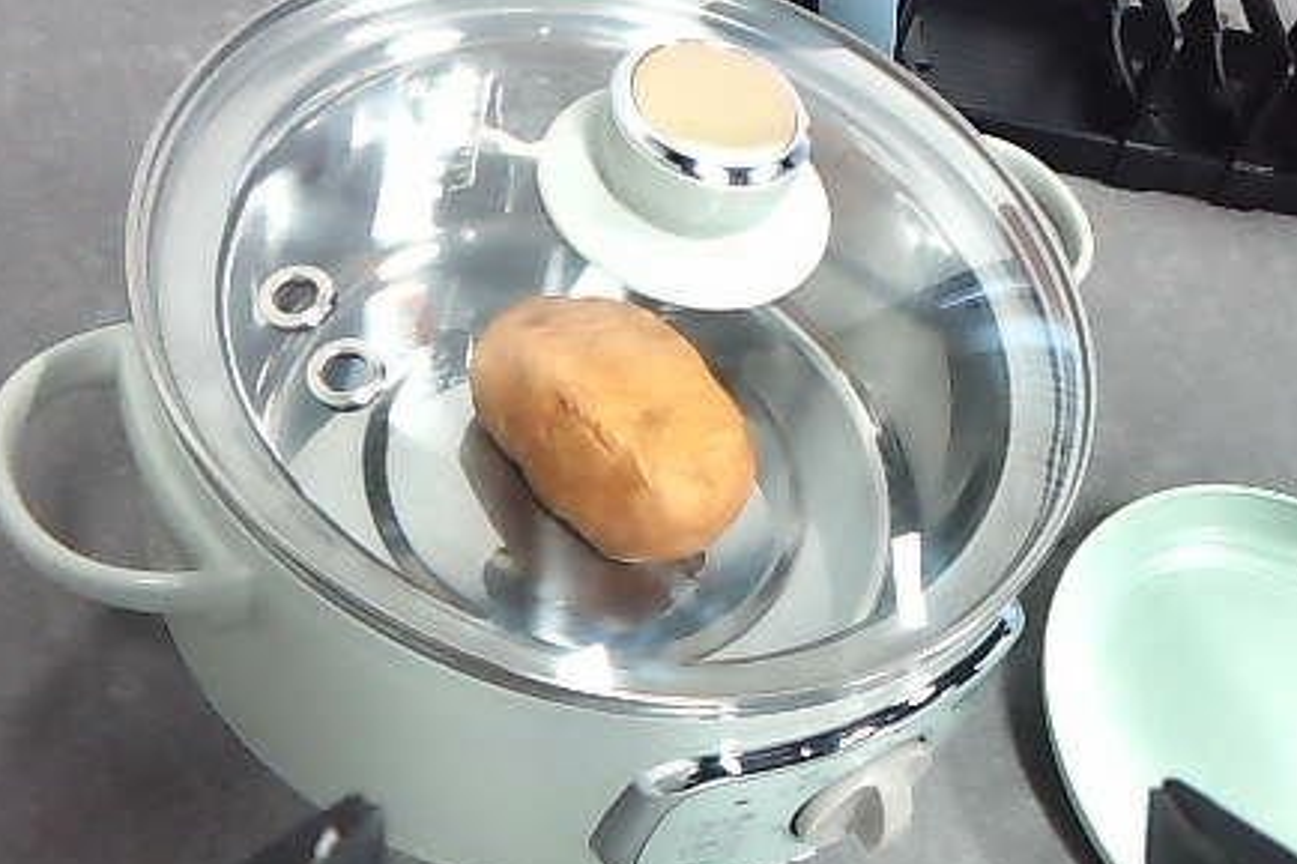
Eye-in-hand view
which one is shorter in length in real life, the lid @ (x=398, y=156) or the potato @ (x=605, y=408)? -> potato
With the potato @ (x=605, y=408) as the goal, is the required motion of the green plate @ (x=1247, y=650) to the left or to the right in the image? -> left
Horizontally in the image, is the potato @ (x=605, y=408) on the left or the right of the lid @ (x=398, y=156)? -> right
With respect to the picture, does the lid @ (x=398, y=156) head down or up to reach the potato @ (x=605, y=408)? -> down
